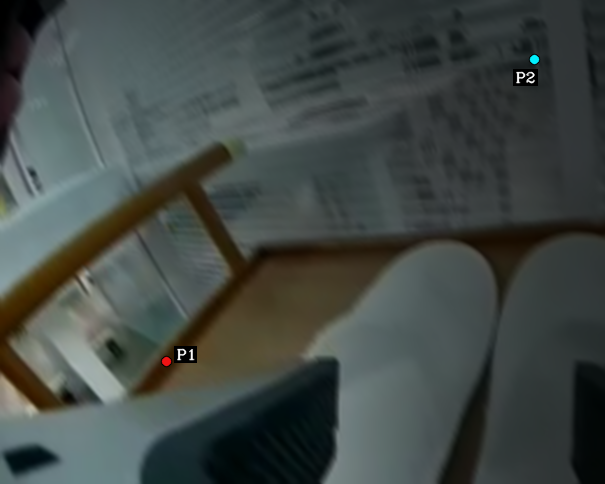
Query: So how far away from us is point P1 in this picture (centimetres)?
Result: approximately 31.9 cm
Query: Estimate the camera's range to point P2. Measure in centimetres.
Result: approximately 24.3 cm
